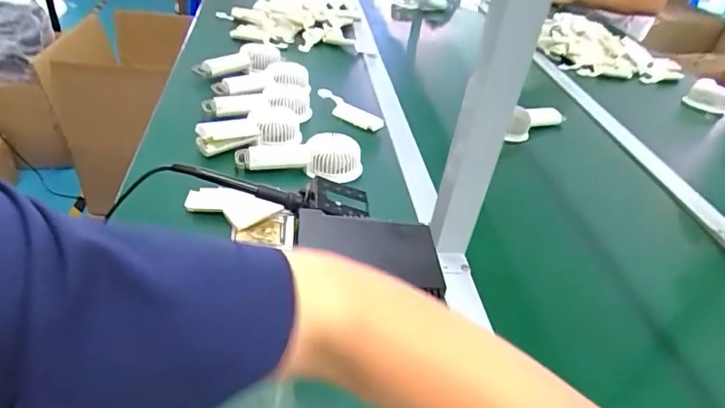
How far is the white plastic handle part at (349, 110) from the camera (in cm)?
88.2
